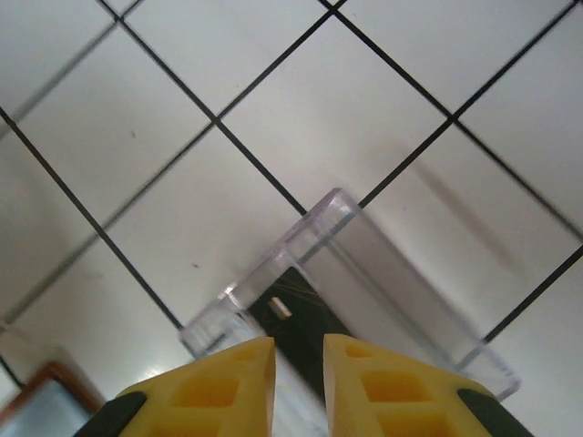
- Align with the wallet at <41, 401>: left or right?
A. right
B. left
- B. left
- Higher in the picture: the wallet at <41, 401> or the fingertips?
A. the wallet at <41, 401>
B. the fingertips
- B. the fingertips
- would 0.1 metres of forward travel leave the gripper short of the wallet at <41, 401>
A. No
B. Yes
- A. No
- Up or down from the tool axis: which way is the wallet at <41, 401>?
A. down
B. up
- A. down
